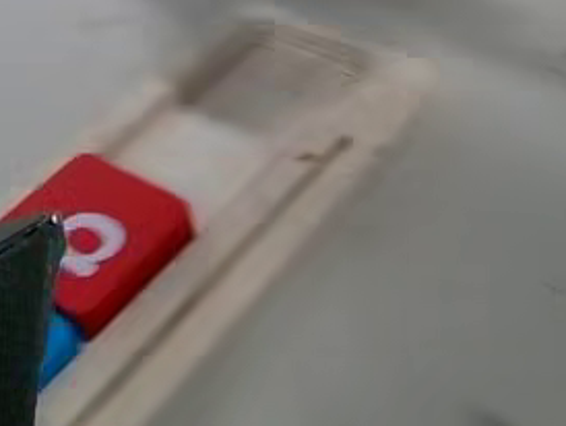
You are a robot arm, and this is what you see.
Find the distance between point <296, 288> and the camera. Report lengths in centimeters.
It's 15.3 centimeters away.
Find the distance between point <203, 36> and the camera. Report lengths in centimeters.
It's 21.2 centimeters away.
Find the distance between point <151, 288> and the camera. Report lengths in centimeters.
It's 15.1 centimeters away.
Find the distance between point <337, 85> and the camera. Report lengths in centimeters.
It's 19.1 centimeters away.
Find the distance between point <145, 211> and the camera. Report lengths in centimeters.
It's 15.6 centimeters away.
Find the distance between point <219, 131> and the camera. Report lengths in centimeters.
It's 18.3 centimeters away.
